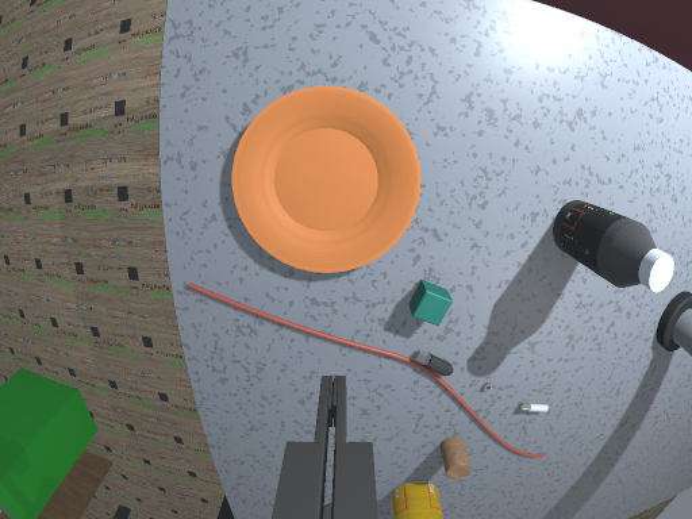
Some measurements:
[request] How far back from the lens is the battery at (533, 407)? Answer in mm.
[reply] 370 mm.
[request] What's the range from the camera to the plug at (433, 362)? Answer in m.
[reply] 0.341 m.
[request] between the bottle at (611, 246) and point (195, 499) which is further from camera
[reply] Point (195, 499).
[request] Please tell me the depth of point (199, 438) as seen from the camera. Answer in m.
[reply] 1.707 m.
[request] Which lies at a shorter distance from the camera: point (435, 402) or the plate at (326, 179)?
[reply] The plate at (326, 179).
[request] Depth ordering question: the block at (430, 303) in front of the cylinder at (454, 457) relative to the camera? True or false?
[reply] True.
